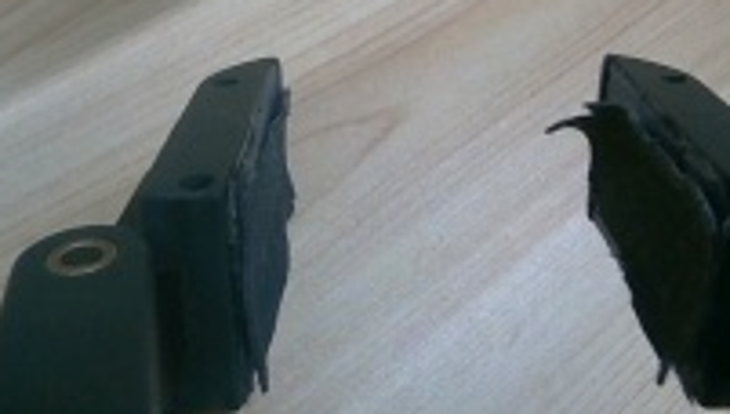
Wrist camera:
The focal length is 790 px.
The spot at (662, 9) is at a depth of 8 in.
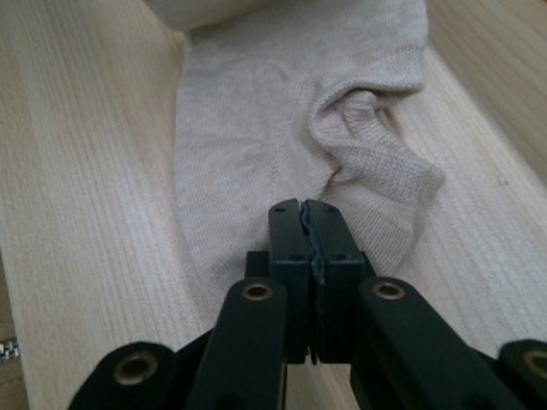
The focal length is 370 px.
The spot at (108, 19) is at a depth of 6 in.
